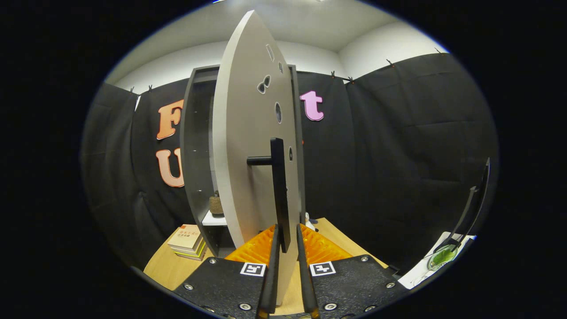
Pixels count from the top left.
Next: the spot at 251,256 or the spot at 173,199, which is closer to the camera?
A. the spot at 173,199
B. the spot at 251,256
B.
So which is further, the spot at 235,266 or the spot at 308,149?
A. the spot at 308,149
B. the spot at 235,266
A.
dist the spot at 308,149 to the spot at 173,199?
A. 30.4 cm
B. 53.6 cm
C. 94.6 cm
C.
How much distance lies between the spot at 251,256 and the spot at 235,266, point to point?
2.4 cm.
